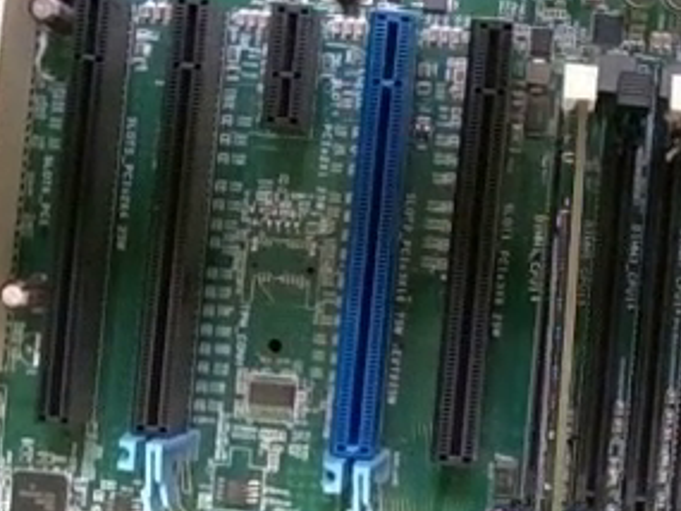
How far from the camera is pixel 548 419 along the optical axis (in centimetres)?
18.9

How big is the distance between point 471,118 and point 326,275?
45 millimetres

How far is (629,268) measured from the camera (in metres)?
0.188

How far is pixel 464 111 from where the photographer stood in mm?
188

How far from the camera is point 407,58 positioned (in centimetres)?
18.9

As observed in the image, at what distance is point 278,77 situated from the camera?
193 mm

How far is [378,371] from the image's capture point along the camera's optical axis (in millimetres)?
188

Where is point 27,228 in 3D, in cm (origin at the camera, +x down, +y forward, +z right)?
(-0.6, 21.0, -6.5)

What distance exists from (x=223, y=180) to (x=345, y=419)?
57 millimetres

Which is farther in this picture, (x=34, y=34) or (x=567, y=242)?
(x=34, y=34)

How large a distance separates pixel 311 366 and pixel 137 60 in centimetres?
7.5

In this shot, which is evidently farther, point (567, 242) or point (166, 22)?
point (166, 22)

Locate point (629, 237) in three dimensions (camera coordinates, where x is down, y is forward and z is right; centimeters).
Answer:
(-0.4, 18.8, 5.9)

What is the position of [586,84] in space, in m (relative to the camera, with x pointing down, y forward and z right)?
(-0.032, 0.175, 0.047)

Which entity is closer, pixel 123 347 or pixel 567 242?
pixel 567 242

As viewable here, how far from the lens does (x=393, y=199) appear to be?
0.189 metres

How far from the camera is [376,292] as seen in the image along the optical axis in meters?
0.188

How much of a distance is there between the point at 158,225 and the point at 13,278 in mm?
36

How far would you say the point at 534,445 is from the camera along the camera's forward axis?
19.1cm

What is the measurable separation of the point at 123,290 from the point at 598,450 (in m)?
0.105

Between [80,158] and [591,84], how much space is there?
10.4cm
